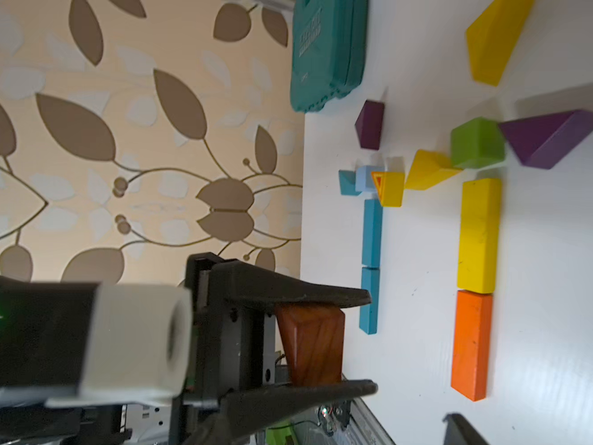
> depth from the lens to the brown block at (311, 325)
About 6.4 inches.
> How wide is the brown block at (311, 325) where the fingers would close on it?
About 1.3 inches.
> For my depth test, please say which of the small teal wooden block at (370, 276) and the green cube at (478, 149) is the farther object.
The small teal wooden block.
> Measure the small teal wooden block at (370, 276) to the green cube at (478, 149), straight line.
About 8.4 inches.
